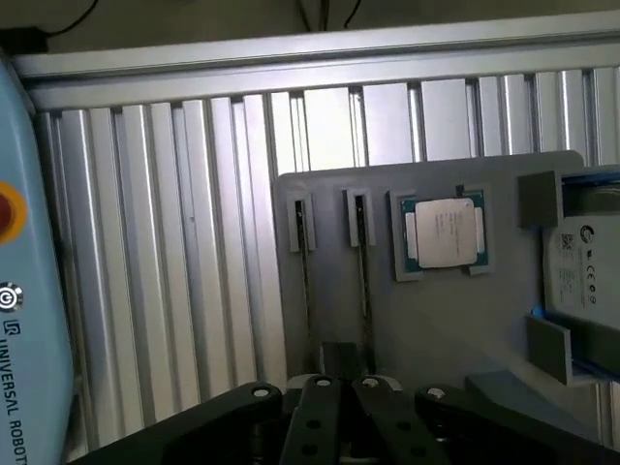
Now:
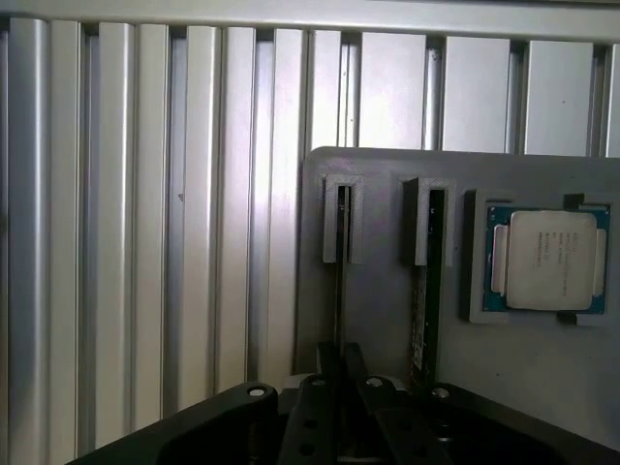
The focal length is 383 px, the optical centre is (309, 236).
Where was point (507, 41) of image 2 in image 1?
[404, 84]
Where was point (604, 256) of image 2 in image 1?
[483, 225]
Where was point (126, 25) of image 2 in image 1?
[140, 106]
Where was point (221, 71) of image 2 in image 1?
[209, 128]
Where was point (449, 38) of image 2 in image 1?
[364, 87]
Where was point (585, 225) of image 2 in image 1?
[466, 206]
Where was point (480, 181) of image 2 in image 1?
[394, 184]
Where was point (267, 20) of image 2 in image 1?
[237, 91]
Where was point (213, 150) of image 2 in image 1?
[210, 184]
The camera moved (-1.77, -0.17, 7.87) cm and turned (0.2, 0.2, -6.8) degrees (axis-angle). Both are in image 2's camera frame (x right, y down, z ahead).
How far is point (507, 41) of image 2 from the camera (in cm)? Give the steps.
Same point in image 1: (404, 84)
Lens distortion: small
Without the rotation = (404, 84) rotated by (-0.2, -0.2, 6.8) degrees = (420, 98)
Disparity in x = 420 − 507 = -87 px
Pixels from centre = 420 − 309 = 111 px
Depth = (focal length × move right − pixels from centre × move ahead) ÷ disparity = (383 × (-1.77) − 111 × 7.87) ÷ (-87) = (-677.91 − 873.57) ÷ (-87) = -1551.48 ÷ (-87) = 17.8 cm
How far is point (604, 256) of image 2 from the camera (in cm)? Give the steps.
Same point in image 1: (483, 225)
Lens distortion: small
Without the rotation = (483, 225) rotated by (-0.2, -0.2, 6.8) degrees = (481, 247)
Disparity in x = 481 − 604 = -123 px
Pixels from centre = 481 − 309 = 172 px
Depth = (focal length × move right − pixels from centre × move ahead) ÷ disparity = (383 × (-1.77) − 172 × 7.87) ÷ (-123) = (-677.91 − 1353.64) ÷ (-123) = -2031.55 ÷ (-123) = 16.5 cm
